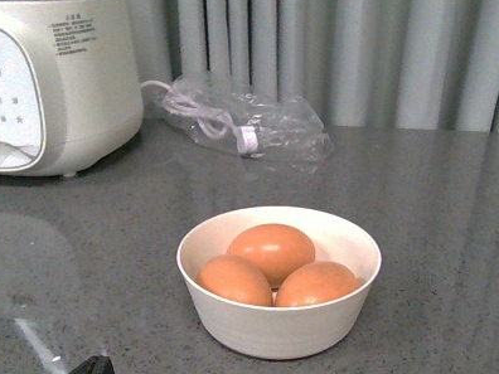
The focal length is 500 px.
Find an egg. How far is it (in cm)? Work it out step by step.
Pixel: (319, 282)
Edge pixels: (277, 292), (353, 273)
Size in pixels = √((353 − 277)² + (292 − 273)²) = 78 px
Real size ≈ 4.4 cm
Depth = focal length × real size ÷ size in pixels = 500 × 4.4 ÷ 78 = 28.2 cm
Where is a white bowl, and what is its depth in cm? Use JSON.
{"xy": [269, 333], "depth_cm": 26.1}
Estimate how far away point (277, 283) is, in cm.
31.4
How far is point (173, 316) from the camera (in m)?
0.319
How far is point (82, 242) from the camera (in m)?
0.403
